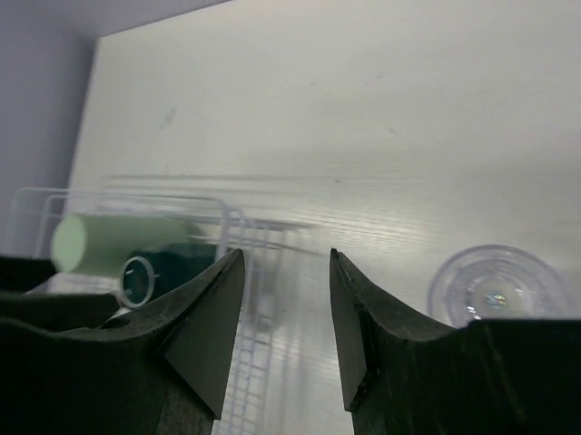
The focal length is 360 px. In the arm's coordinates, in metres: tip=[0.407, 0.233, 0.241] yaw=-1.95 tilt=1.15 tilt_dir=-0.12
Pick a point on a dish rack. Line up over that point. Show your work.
Dish rack: at (247, 235)
Spot straight below the gripper: (412, 275)
Offset right in the picture ≈ -0.196 m
Offset up in the picture ≈ 0.052 m
Picture right, in the arm's axes = (cos(yaw), sin(yaw)) = (cos(-1.95), sin(-1.95)) = (-0.370, -0.929)
Picture up, in the arm's axes = (-sin(yaw), cos(yaw)) = (0.929, -0.370)
Move = offset right · picture right + offset up · picture up = -0.196 · (-0.370, -0.929) + 0.052 · (0.929, -0.370) = (0.121, 0.163) m
Goal = tip + move = (0.407, 0.233) + (0.121, 0.163) = (0.528, 0.396) m
Distance to move = √(0.121² + 0.163²) = 0.203 m
Lined up before moving (within 0.02 m)? 0.203 ≥ 0.02, so no
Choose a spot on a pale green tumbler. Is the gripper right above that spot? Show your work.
Pale green tumbler: at (92, 244)
Spot straight below the gripper: (412, 275)
Offset right in the picture ≈ -0.276 m
Offset up in the picture ≈ 0.030 m
Picture right, in the arm's axes = (cos(yaw), sin(yaw)) = (cos(-1.95), sin(-1.95)) = (-0.370, -0.929)
Picture up, in the arm's axes = (-sin(yaw), cos(yaw)) = (0.929, -0.370)
Move = offset right · picture right + offset up · picture up = -0.276 · (-0.370, -0.929) + 0.030 · (0.929, -0.370) = (0.130, 0.245) m
Goal = tip + move = (0.407, 0.233) + (0.130, 0.245) = (0.537, 0.478) m
Distance to move = √(0.130² + 0.245²) = 0.277 m
Lined up (within 0.02 m)? 0.277 ≥ 0.02, so no
